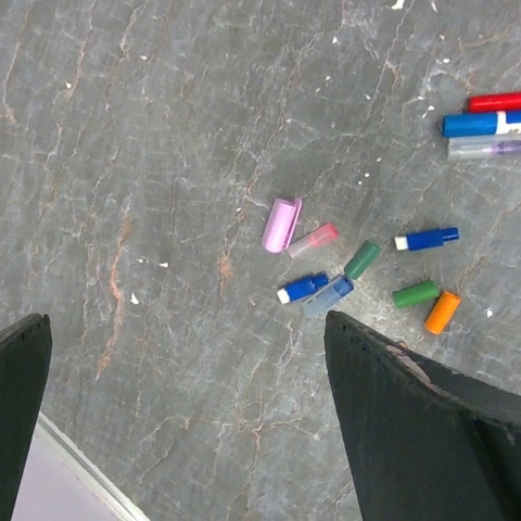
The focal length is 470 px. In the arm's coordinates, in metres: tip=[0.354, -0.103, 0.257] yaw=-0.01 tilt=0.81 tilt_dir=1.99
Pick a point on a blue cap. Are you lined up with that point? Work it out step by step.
Blue cap: at (464, 125)
Going straight down, the gripper lands at: (310, 238)
Gap right in the picture ≈ 0.098 m
Gap up in the picture ≈ 0.080 m
Picture right, in the arm's axes = (cos(yaw), sin(yaw)) = (cos(-0.01), sin(-0.01)) = (1.000, -0.010)
Picture up, in the arm's axes = (-sin(yaw), cos(yaw)) = (0.010, 1.000)
Move = gap right × picture right + gap up × picture up = 0.098 × (1.000, -0.010) + 0.080 × (0.010, 1.000) = (0.099, 0.079) m
New position = tip + move = (0.354, -0.103) + (0.099, 0.079) = (0.453, -0.024) m
Distance to move = √(0.099² + 0.079²) = 0.127 m
Lined up (within 0.02 m)? 0.127 ≥ 0.02, so no
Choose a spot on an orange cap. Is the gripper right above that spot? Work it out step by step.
Orange cap: at (444, 308)
Going straight down, the gripper lands at: (310, 238)
Gap right in the picture ≈ 0.096 m
Gap up in the picture ≈ -0.048 m
Picture right, in the arm's axes = (cos(yaw), sin(yaw)) = (cos(-0.01), sin(-0.01)) = (1.000, -0.010)
Picture up, in the arm's axes = (-sin(yaw), cos(yaw)) = (0.010, 1.000)
Move = gap right × picture right + gap up × picture up = 0.096 × (1.000, -0.010) + (-0.048) × (0.010, 1.000) = (0.096, -0.049) m
New position = tip + move = (0.354, -0.103) + (0.096, -0.049) = (0.450, -0.152) m
Distance to move = √(0.096² + (-0.049)²) = 0.108 m
Lined up (within 0.02 m)? 0.108 ≥ 0.02, so no
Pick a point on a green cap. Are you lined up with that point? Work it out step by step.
Green cap: at (368, 252)
Going straight down, the gripper lands at: (310, 238)
Gap right in the picture ≈ 0.042 m
Gap up in the picture ≈ -0.009 m
Picture right, in the arm's axes = (cos(yaw), sin(yaw)) = (cos(-0.01), sin(-0.01)) = (1.000, -0.010)
Picture up, in the arm's axes = (-sin(yaw), cos(yaw)) = (0.010, 1.000)
Move = gap right × picture right + gap up × picture up = 0.042 × (1.000, -0.010) + (-0.009) × (0.010, 1.000) = (0.042, -0.009) m
New position = tip + move = (0.354, -0.103) + (0.042, -0.009) = (0.396, -0.112) m
Distance to move = √(0.042² + (-0.009)²) = 0.043 m
Lined up (within 0.02 m)? 0.043 ≥ 0.02, so no
